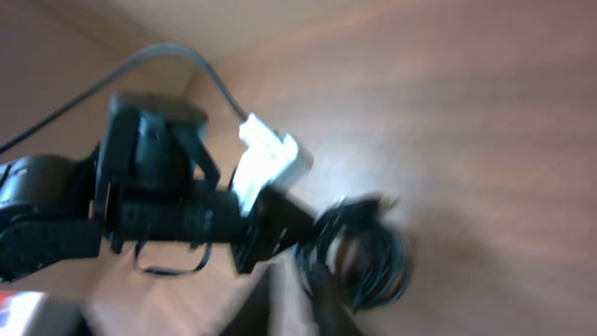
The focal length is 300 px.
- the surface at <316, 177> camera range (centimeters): 45.3
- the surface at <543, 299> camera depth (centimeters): 23.9
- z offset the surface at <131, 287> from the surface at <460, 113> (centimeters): 36.3
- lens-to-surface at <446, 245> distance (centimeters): 30.1
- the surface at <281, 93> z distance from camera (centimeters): 60.5
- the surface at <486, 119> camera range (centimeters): 32.3
